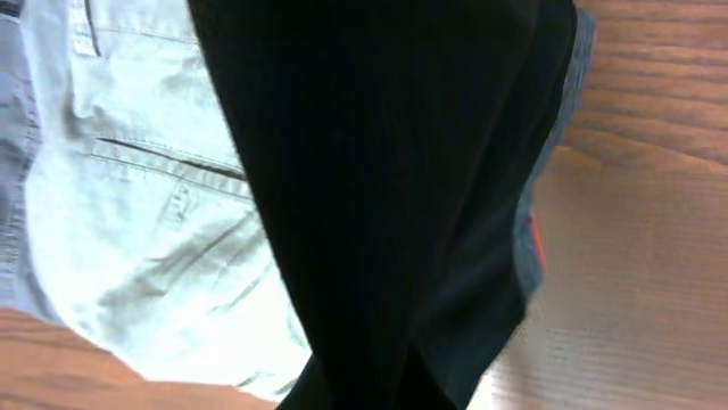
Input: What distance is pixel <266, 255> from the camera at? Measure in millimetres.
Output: roughly 208 mm
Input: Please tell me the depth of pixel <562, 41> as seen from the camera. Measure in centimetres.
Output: roughly 21.5 cm
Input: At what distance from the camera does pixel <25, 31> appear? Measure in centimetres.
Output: roughly 22.9 cm
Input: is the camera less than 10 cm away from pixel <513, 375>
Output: no
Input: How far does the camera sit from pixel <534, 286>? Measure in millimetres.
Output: roughly 258 mm
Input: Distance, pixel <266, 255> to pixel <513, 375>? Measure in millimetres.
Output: roughly 204 mm
